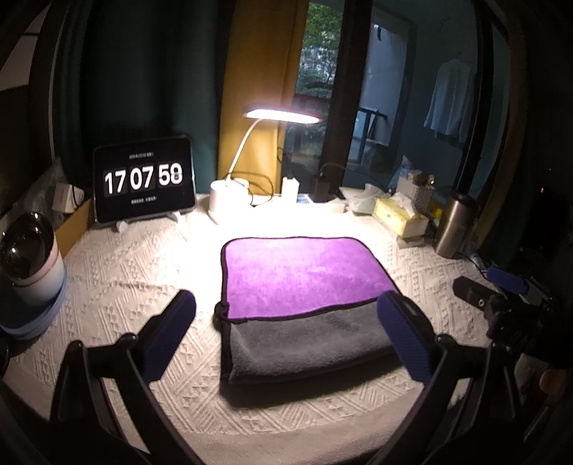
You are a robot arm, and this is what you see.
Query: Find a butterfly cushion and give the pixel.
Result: Not in view.
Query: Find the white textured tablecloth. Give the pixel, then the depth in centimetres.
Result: (125, 271), 29.8 cm
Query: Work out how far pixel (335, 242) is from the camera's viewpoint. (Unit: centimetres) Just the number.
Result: 46.3
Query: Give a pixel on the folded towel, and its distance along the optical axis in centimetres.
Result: (304, 279), 35.7 cm
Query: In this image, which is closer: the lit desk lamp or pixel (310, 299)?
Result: pixel (310, 299)
